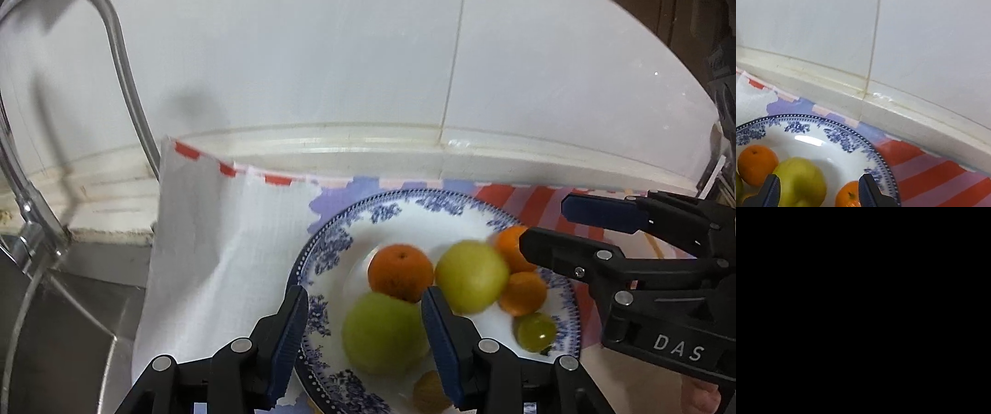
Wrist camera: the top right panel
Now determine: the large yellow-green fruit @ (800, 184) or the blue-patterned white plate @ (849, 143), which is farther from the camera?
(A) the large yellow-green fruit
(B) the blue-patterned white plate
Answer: (B) the blue-patterned white plate
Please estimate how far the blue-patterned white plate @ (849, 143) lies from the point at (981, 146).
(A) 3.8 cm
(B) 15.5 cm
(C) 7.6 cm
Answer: (B) 15.5 cm
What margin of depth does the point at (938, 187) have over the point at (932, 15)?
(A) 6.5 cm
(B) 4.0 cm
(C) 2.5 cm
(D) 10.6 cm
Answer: (B) 4.0 cm
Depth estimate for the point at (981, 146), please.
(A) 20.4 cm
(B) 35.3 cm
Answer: (A) 20.4 cm
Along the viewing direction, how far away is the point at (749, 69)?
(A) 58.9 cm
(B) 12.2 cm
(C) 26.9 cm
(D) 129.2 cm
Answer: (C) 26.9 cm
